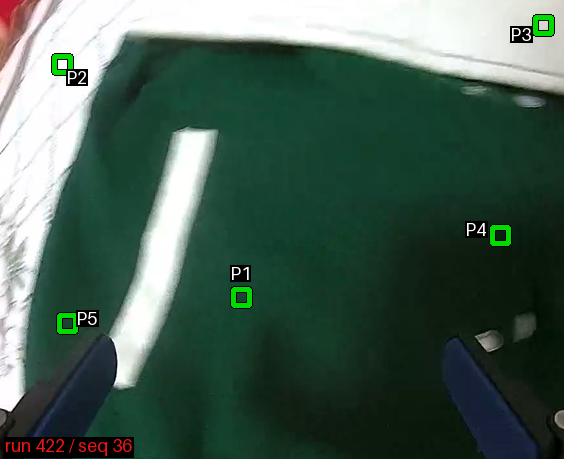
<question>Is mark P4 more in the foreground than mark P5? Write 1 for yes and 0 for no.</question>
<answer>1</answer>
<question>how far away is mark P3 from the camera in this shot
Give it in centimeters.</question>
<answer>17.9 cm</answer>
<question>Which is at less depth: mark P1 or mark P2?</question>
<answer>Mark P1</answer>
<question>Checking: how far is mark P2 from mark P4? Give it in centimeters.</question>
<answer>36.9 cm</answer>
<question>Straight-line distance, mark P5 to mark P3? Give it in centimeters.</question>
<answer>34.3 cm</answer>
